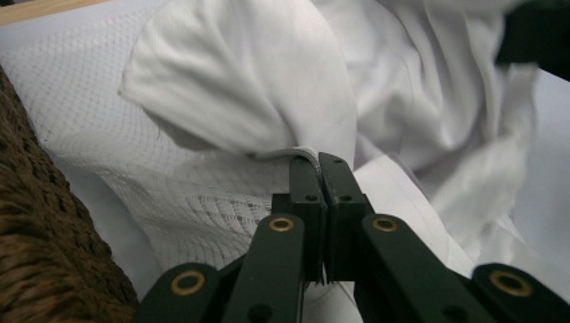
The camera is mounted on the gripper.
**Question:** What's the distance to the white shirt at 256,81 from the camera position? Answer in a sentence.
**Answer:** I'd estimate 11.7 centimeters.

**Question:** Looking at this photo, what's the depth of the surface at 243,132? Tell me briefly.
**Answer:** Around 12.9 centimeters.

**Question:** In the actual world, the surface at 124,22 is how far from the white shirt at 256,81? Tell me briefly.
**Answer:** Estimated: 26.9 centimeters.

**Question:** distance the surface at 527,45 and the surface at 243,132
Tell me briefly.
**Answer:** Straight line: 11.2 centimeters.

